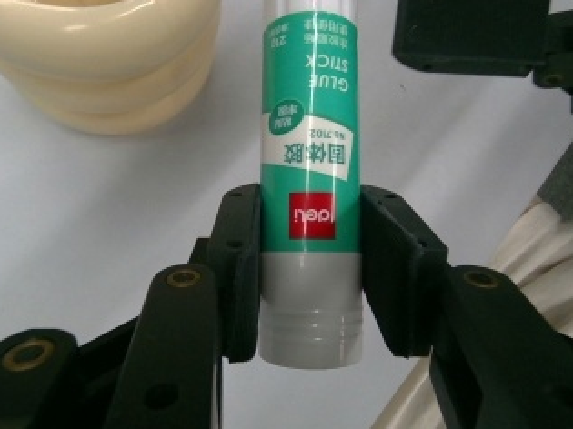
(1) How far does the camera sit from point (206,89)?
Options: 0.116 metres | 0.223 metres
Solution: 0.223 metres
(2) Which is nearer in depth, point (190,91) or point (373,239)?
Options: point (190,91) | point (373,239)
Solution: point (373,239)
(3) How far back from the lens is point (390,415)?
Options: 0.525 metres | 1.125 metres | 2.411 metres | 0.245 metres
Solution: 0.245 metres
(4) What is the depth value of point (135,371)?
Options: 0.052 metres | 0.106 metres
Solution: 0.052 metres
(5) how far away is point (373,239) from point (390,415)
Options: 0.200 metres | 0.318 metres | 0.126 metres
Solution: 0.200 metres
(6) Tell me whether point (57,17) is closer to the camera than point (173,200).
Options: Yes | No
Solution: Yes
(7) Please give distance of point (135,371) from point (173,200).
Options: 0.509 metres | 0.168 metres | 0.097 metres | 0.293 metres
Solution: 0.168 metres
